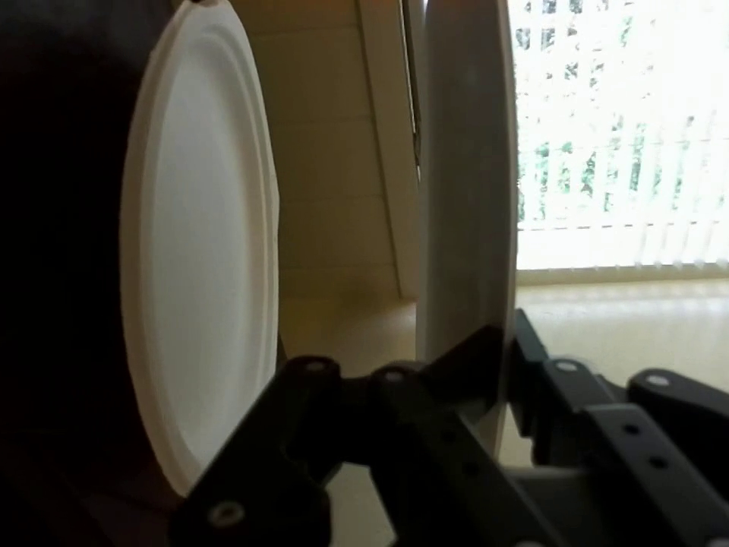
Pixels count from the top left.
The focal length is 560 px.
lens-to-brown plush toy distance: not in view
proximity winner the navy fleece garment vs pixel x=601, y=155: navy fleece garment not found
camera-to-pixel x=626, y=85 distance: 502 mm
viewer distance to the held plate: 156 mm
